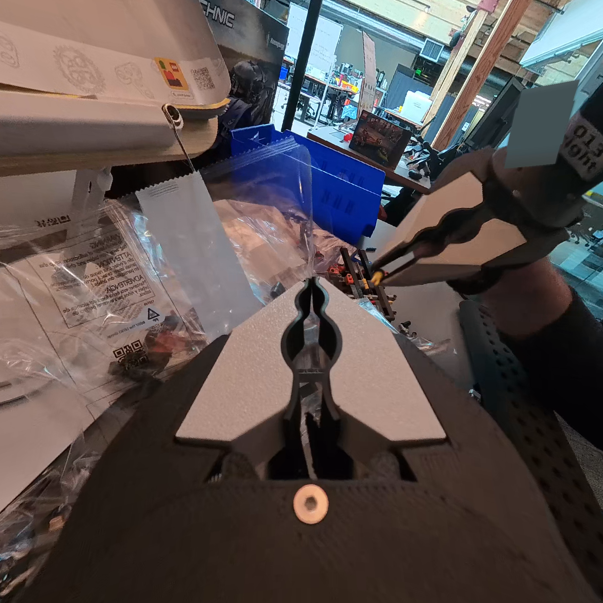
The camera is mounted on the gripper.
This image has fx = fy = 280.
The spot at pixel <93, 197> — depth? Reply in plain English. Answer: Its depth is about 7.8 inches.
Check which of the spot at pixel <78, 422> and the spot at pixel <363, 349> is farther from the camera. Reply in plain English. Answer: That would be the spot at pixel <78, 422>.
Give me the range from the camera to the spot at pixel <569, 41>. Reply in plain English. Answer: I'd estimate 157.5 inches.
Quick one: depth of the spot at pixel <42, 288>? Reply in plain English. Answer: Depth: 10.2 inches.
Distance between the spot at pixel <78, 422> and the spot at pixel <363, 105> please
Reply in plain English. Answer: About 87.8 inches, straight-line.
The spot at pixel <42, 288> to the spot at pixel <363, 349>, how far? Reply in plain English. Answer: 11.9 inches or so.
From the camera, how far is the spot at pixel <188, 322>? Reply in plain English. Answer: It's roughly 9.7 inches from the lens.
